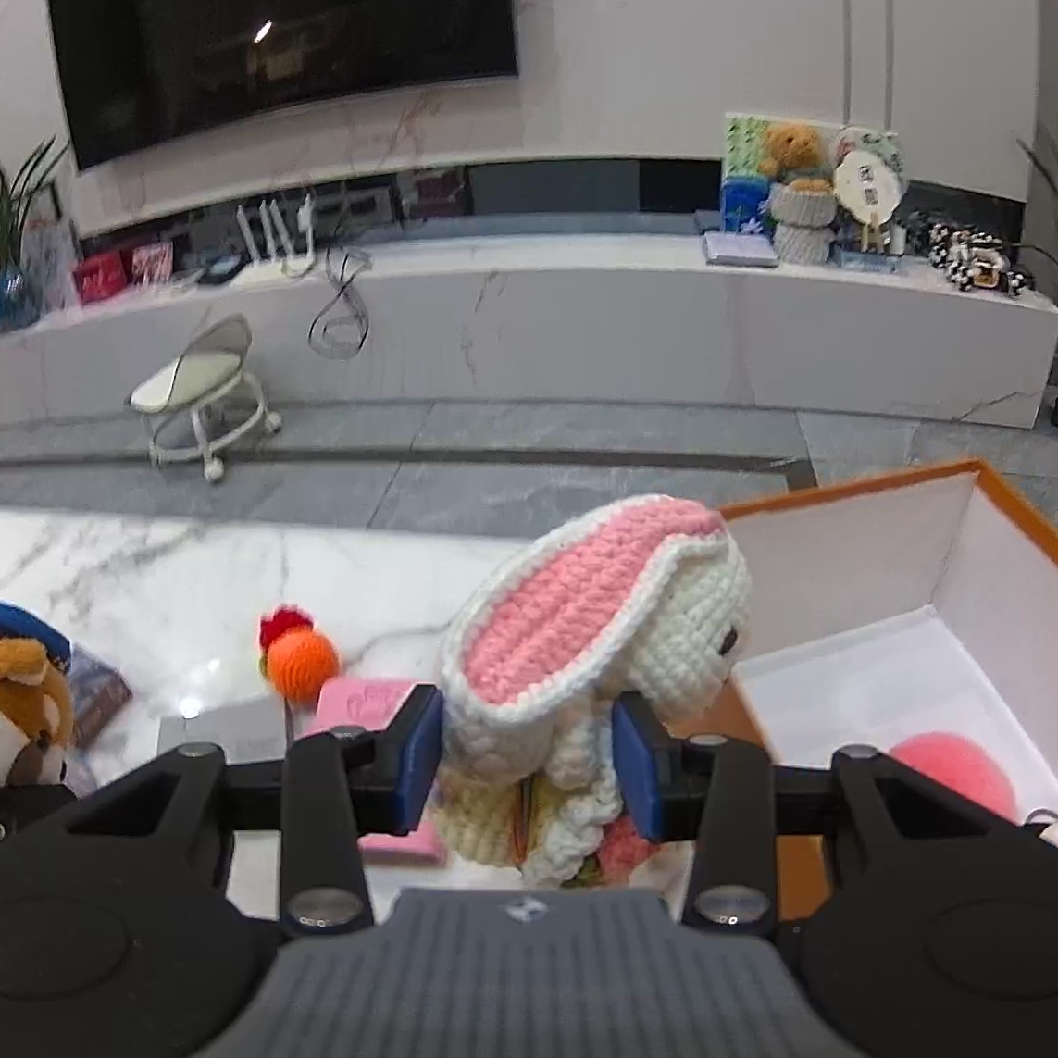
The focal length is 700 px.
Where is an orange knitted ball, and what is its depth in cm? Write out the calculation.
Location: (303, 660)
Opposite edges: (274, 641), (324, 683)
Size in pixels = sqrt((324 - 274)^2 + (683 - 641)^2) = 65 px
Real size ≈ 3.7 cm
Depth = focal length * real size / size in pixels = 700 * 3.7 / 65 = 39.8 cm
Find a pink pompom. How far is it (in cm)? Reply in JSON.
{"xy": [951, 760], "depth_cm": 24.6}
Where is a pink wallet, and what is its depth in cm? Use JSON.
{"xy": [349, 702], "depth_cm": 36.3}
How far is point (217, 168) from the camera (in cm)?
148.8
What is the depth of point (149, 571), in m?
0.500
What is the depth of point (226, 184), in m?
1.514
